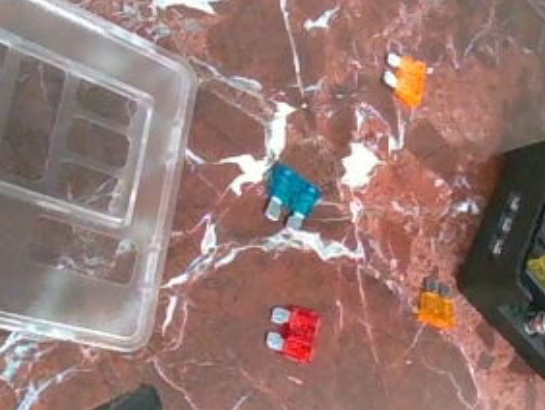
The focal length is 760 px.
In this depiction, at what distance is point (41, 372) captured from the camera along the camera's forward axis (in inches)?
8.42

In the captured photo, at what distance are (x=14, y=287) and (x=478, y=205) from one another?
0.211m

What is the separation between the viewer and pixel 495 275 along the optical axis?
12.19 inches

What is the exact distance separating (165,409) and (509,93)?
23.0 centimetres

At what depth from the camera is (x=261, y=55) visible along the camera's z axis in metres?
0.279

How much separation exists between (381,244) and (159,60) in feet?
0.376

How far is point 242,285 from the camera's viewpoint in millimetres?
256

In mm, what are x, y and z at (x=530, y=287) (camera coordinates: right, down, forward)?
(110, 34, 312)

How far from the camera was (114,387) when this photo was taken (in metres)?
0.224

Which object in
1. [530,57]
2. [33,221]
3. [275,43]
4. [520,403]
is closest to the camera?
[33,221]

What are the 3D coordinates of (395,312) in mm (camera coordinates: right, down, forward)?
(48, 42, 295)

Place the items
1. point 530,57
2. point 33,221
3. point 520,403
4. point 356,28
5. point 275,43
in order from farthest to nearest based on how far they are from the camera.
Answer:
point 530,57 > point 520,403 > point 356,28 > point 275,43 > point 33,221

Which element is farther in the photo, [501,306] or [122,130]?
[501,306]

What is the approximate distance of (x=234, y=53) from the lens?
0.893 feet

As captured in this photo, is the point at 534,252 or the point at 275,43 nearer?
the point at 275,43

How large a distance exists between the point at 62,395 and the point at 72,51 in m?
0.093

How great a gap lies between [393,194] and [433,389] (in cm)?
8.2

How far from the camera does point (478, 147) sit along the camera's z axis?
0.343m

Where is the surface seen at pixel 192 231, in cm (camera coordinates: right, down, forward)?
(-2.5, 0.9, 24.9)

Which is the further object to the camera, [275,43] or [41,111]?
[275,43]

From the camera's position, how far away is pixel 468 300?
32.2 cm

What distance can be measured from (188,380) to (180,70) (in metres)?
0.093

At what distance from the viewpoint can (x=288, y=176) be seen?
0.893 ft
